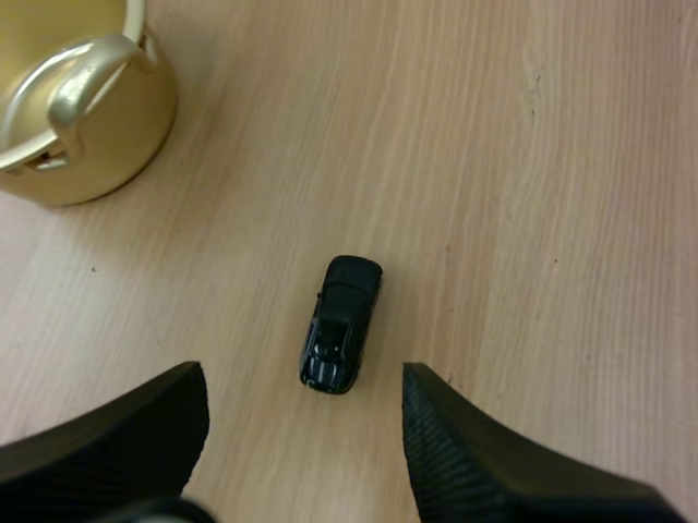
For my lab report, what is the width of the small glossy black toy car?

27mm.

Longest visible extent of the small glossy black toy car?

66mm.

